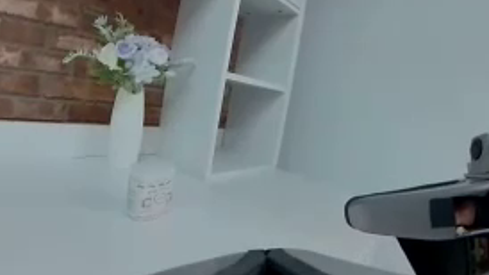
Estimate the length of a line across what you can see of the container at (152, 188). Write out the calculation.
Real span ≈ 6.6 cm
Opposite edges: (129, 186), (172, 189)
Span in the image = √((172 − 129)² + (189 − 186)²) = 43 px
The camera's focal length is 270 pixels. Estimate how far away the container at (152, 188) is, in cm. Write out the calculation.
Depth = focal length × real span / span in the image = 270 × 6.6 / 43 = 41.4 cm
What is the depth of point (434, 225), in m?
0.15
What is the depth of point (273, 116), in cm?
83.6
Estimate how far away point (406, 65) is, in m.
0.95
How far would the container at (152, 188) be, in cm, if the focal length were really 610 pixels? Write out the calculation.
Depth = focal length × real span / span in the image = 610 × 6.6 / 43 = 93.6 cm
